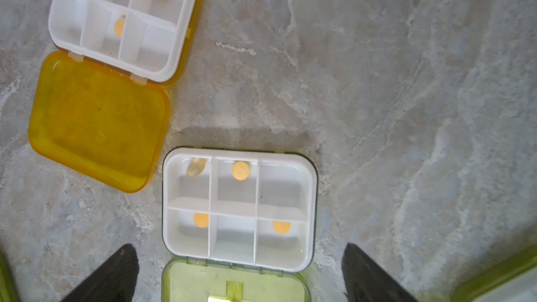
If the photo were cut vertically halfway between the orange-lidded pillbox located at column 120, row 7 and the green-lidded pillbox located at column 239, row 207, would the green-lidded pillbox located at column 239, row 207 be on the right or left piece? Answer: right
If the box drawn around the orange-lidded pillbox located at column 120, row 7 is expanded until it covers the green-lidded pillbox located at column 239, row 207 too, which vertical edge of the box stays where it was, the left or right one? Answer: left
